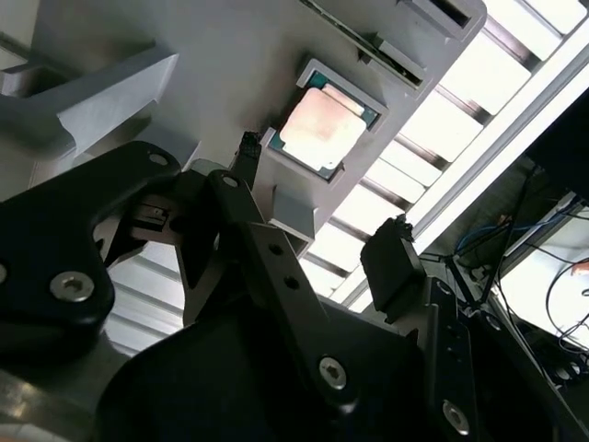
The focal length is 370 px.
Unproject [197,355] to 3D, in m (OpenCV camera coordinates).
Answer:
(-0.016, 0.023, 0.062)

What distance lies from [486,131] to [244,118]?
16.2 centimetres

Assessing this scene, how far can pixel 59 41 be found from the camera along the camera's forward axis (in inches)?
8.41

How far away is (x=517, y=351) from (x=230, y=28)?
206 millimetres

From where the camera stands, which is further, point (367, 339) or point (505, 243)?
point (505, 243)

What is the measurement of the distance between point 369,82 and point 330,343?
190mm

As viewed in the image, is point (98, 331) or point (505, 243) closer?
point (98, 331)

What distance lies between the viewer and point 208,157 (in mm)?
251

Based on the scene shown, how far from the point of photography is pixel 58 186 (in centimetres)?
7.8

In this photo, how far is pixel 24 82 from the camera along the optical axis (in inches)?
7.82

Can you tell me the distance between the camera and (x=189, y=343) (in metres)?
0.06

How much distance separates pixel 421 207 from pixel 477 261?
1.22m

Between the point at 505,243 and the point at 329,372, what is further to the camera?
the point at 505,243

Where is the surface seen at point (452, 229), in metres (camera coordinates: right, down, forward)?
(0.576, 0.038, 1.315)

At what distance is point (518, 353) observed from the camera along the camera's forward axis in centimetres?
9.7

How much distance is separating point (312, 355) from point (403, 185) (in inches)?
8.81

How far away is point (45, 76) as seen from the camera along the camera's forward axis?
211mm

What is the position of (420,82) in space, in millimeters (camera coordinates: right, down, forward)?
(70, -76, 200)

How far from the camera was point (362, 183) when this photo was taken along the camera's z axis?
269 mm

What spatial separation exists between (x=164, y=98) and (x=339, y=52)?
0.11 meters

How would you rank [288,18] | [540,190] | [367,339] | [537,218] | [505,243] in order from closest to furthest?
1. [367,339]
2. [288,18]
3. [505,243]
4. [537,218]
5. [540,190]

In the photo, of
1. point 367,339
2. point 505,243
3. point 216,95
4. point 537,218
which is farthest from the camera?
point 537,218

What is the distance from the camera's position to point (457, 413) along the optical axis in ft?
0.22
